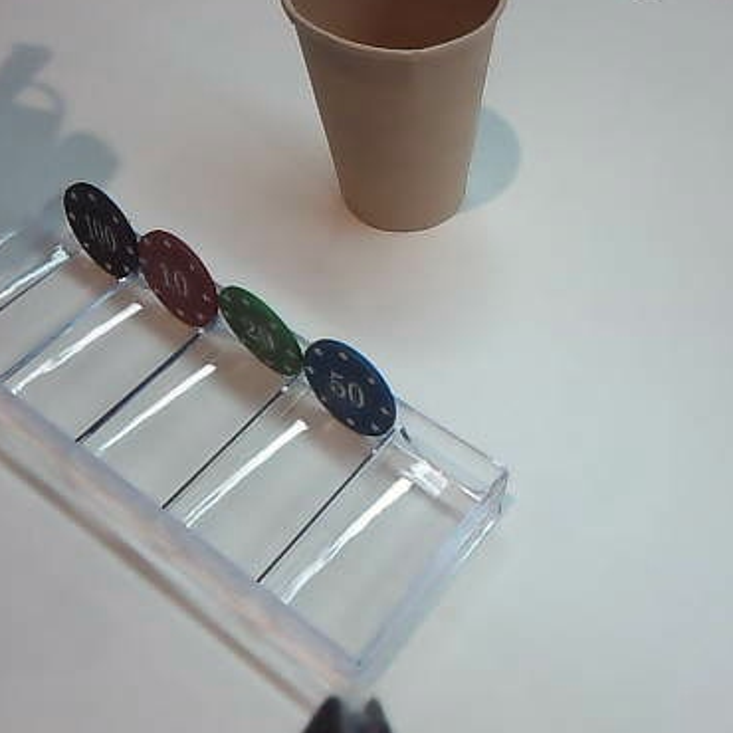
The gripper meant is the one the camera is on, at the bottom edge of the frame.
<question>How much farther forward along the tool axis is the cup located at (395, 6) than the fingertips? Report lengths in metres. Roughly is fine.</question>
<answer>Roughly 0.30 metres.</answer>
